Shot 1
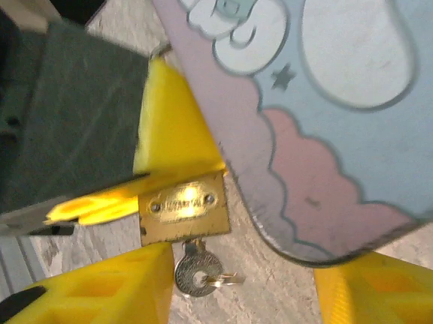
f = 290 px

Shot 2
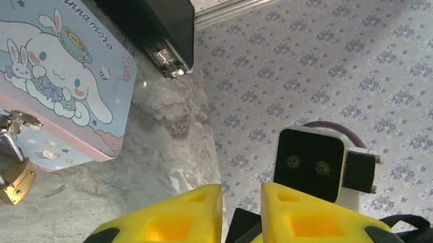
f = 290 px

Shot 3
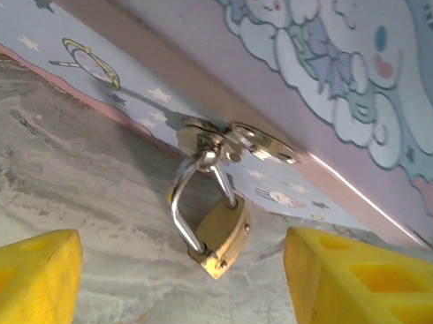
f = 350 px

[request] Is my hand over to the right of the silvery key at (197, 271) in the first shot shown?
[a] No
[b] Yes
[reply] b
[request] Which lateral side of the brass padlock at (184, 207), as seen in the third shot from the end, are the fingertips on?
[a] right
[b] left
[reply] a
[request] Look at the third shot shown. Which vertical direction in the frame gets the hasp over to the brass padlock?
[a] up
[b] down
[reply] b
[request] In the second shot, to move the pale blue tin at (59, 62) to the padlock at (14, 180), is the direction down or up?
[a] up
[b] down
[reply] b
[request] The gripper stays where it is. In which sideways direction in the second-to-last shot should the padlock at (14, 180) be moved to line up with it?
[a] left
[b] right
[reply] b
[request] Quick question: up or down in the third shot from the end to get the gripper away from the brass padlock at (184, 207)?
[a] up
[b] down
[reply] b
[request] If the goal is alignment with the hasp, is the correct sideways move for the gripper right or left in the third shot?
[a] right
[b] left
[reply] a
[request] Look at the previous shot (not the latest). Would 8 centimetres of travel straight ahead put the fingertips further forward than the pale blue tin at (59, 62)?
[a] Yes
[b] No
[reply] b
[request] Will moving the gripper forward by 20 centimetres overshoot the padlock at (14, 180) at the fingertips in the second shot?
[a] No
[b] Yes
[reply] b
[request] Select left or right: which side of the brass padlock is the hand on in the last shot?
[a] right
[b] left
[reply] b
